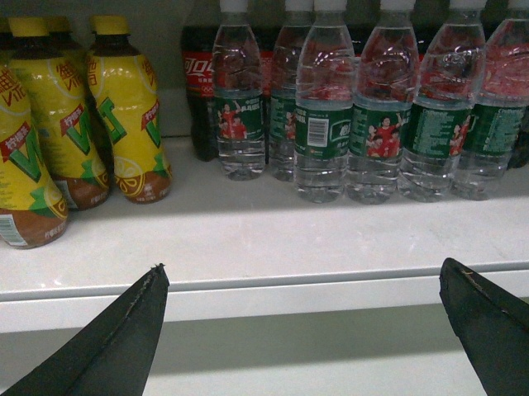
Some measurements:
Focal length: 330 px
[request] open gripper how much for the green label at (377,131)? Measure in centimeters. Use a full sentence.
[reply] From the image, the width of the green label at (377,131) is estimated at 5.3 centimeters.
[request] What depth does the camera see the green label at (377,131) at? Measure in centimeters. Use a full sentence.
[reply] The camera is separated from the green label at (377,131) by 34.9 centimeters.
